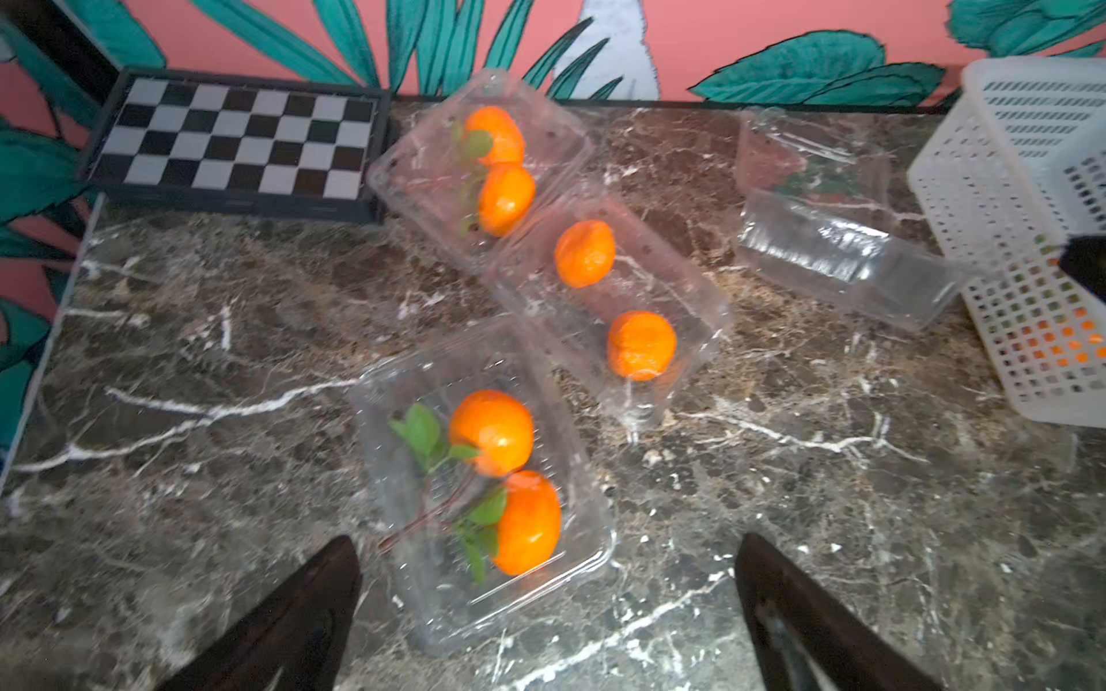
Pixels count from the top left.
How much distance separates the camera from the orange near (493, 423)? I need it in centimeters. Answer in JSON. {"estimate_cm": 27}
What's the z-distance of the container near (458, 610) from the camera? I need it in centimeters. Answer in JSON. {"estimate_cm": 28}
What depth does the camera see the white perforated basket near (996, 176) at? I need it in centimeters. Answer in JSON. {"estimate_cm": 36}
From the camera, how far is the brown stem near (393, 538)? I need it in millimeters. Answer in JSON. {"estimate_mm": 294}
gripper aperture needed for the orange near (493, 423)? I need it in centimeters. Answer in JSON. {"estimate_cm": 4}
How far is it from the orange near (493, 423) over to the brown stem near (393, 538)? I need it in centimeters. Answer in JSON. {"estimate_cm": 12}
